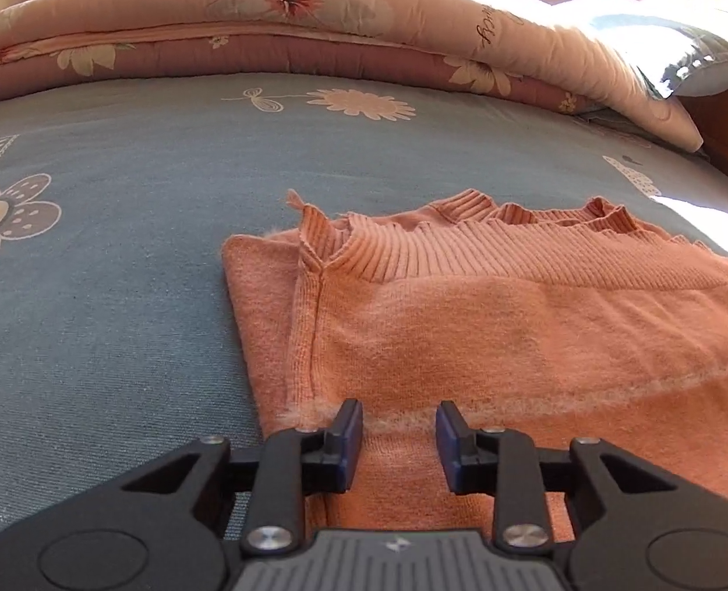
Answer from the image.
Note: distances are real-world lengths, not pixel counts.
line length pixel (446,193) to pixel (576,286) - 15.5 centimeters
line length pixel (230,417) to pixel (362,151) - 31.3 centimeters
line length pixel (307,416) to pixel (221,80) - 63.8 centimeters
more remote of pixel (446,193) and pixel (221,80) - Pixel (221,80)
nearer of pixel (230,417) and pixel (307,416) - Pixel (307,416)
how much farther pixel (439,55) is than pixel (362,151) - 27.2 centimeters
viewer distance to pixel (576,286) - 25.0 centimeters
